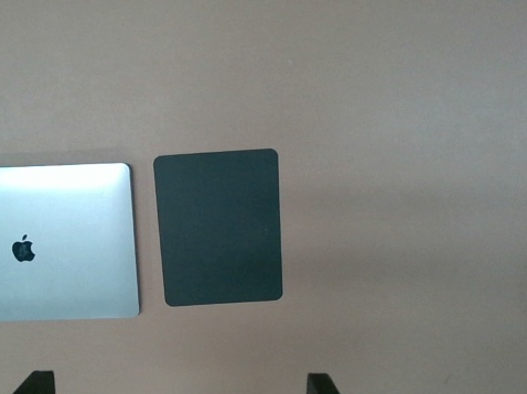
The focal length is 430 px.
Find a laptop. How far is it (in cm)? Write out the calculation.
Position in the image: (19, 242)
Edges: (16, 168), (22, 319)
Size in pixels = √((22 − 16)² + (319 − 168)²) = 151 px
Physical size ≈ 20.9 cm
Distance from the camera = focal length × physical size / size in pixels = 430 × 20.9 / 151 = 59.5 cm
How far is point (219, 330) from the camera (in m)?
0.60
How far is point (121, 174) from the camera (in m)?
0.55
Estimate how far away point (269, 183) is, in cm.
56.7
